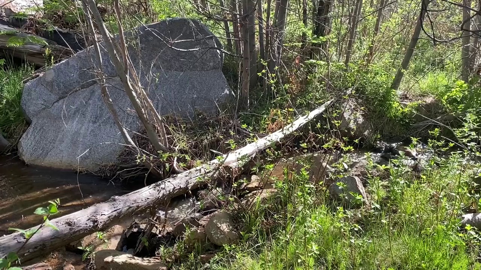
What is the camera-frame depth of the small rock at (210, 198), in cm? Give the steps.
Edges: (198, 193), (223, 193)
True size across the line of sight: about 25.7 cm
Apparent size = 223 - 198 = 25 px
Focal length: about 360 px
Distance from the camera = focal length * true size / apparent size = 360 * 25.7 / 25 = 370.1 cm
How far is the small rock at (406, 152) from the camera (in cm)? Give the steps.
Edges: (393, 148), (417, 154)
True size across the line of sight: about 34.9 cm
Apparent size = sqrt((417 - 393)^2 + (154 - 148)^2) = 25 px
Distance from the camera = focal length * true size / apparent size = 360 * 34.9 / 25 = 502.6 cm
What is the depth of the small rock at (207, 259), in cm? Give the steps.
Edges: (198, 257), (215, 254)
True size across the line of sight: about 14.8 cm
Apparent size = sqrt((215 - 198)^2 + (257 - 254)^2) = 17 px
Distance from the camera = focal length * true size / apparent size = 360 * 14.8 / 17 = 313.4 cm
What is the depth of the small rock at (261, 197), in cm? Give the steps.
Edges: (241, 202), (276, 189)
True size across the line of sight: about 37.4 cm
Apparent size = sqrt((276 - 241)^2 + (202 - 189)^2) = 37 px
Distance from the camera = focal length * true size / apparent size = 360 * 37.4 / 37 = 363.9 cm
